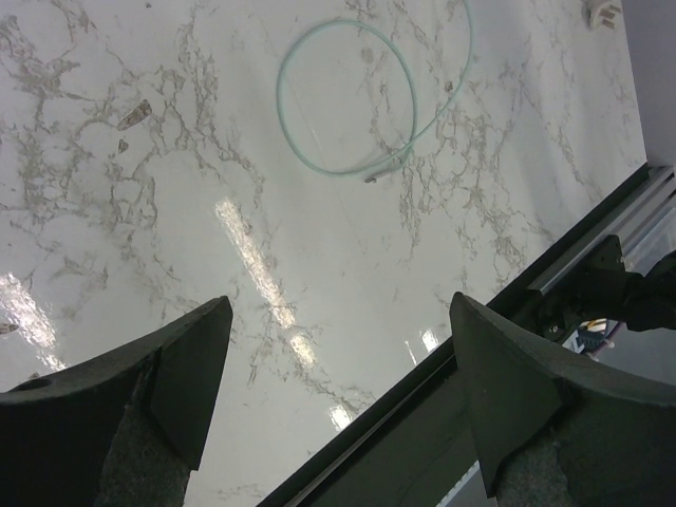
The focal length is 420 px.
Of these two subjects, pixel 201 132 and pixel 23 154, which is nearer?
pixel 23 154

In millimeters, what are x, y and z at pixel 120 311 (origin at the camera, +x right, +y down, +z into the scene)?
(-146, 36, 268)

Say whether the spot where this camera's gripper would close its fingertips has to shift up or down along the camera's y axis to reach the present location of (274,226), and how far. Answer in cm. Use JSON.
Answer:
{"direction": "up", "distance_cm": 4.1}

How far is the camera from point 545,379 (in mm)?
78

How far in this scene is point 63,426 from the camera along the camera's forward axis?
61mm

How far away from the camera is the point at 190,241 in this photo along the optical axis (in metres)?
0.288

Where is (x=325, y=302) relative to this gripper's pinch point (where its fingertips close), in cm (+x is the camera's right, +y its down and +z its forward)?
(-1.4, 2.1, 19.9)

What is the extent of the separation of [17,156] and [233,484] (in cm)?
26.9

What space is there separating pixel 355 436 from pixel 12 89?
36.1 centimetres

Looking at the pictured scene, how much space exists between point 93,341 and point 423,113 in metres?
0.325

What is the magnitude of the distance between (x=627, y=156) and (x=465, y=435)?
461 mm

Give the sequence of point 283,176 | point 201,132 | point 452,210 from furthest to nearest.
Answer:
1. point 452,210
2. point 283,176
3. point 201,132

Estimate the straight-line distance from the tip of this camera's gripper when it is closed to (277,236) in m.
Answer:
0.182

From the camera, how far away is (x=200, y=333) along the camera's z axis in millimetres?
117

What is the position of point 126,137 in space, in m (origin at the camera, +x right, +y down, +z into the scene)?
(-0.139, -0.075, 0.262)

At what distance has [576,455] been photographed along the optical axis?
68 millimetres

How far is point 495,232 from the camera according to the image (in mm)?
453

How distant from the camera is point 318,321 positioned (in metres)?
0.346

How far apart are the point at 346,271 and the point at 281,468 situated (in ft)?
0.562

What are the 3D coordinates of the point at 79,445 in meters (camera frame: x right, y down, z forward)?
(-0.042, 0.030, 0.065)

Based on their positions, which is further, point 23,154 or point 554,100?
point 554,100

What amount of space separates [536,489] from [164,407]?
82 mm

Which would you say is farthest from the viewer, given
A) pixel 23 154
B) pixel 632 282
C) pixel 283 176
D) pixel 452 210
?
pixel 632 282

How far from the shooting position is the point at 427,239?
40.1cm

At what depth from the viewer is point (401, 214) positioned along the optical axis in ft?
1.257

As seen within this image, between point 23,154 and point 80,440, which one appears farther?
point 23,154

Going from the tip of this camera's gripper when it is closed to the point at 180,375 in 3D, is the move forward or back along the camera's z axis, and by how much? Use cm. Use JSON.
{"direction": "back", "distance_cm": 4.6}
